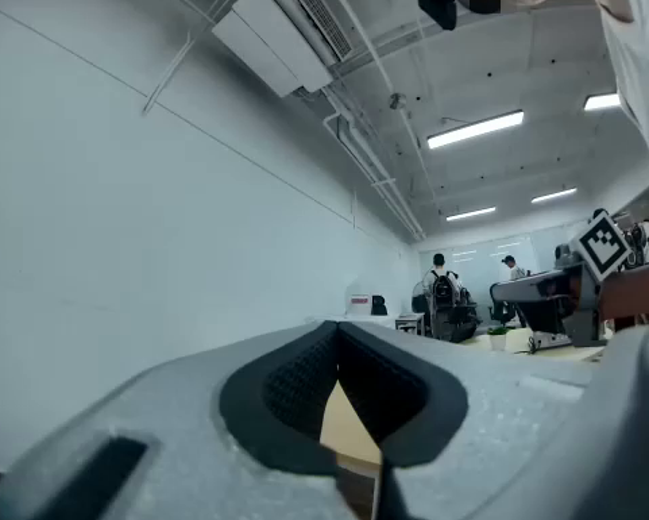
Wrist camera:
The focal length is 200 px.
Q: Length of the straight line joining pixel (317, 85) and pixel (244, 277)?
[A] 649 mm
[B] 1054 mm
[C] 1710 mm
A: C
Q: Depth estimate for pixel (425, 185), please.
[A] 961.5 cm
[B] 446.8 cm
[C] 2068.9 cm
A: B
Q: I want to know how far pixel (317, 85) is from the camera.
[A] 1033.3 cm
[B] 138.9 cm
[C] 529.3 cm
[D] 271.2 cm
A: B
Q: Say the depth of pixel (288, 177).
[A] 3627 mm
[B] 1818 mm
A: B
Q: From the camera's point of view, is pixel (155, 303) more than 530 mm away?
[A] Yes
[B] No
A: A
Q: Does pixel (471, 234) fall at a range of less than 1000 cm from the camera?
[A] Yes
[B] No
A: A
